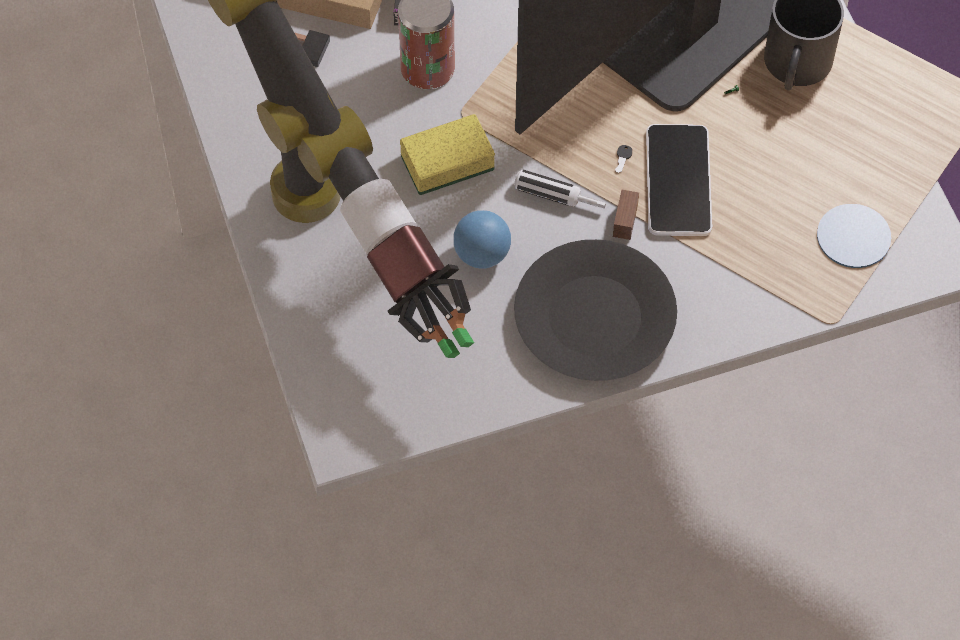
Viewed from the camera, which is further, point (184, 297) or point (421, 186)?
point (184, 297)

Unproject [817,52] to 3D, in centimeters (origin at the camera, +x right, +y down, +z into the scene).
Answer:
(40.0, -31.7, 269.7)

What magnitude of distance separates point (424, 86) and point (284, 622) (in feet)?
2.97

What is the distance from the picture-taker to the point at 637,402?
3431 mm

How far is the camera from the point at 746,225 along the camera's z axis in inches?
104.55

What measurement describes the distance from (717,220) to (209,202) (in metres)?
1.10

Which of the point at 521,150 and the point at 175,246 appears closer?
the point at 521,150

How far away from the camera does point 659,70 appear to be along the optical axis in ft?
9.03

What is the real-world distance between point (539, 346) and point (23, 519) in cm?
109.9

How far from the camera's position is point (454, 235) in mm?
2600

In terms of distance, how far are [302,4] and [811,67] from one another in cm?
62.5

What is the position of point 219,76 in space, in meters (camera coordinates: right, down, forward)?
(-0.316, -0.296, 2.762)

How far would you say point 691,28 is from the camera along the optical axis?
273.4 centimetres

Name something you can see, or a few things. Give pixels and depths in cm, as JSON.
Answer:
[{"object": "phone", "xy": [678, 180], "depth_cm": 267.6}, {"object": "plate", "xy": [595, 310], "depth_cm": 259.6}]

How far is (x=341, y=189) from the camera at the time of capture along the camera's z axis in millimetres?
2516

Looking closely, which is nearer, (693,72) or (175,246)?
(693,72)

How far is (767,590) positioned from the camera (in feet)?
10.76

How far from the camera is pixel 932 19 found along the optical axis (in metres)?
3.35
